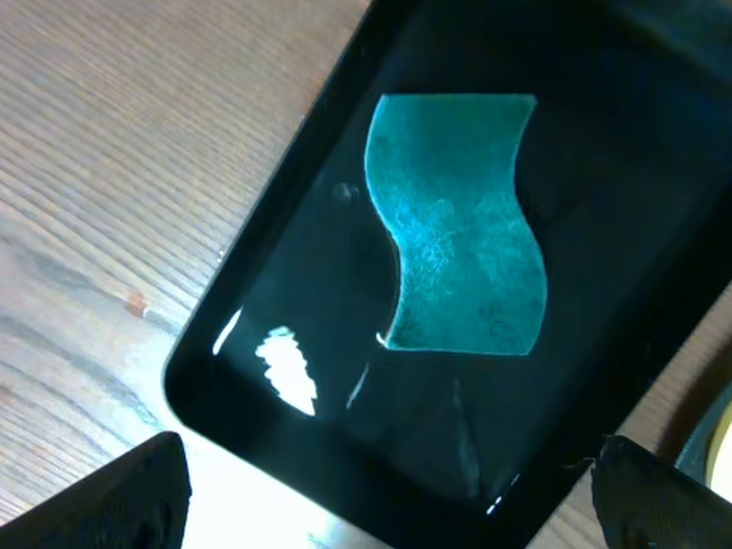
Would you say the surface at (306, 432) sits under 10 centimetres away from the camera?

No

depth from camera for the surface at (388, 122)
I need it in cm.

22.5 centimetres

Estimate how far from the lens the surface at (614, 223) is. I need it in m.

0.249 metres

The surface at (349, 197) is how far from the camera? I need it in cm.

26.0 centimetres

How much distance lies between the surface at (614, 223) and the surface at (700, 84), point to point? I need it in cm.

7.4 centimetres

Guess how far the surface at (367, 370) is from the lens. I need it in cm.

27.4 centimetres

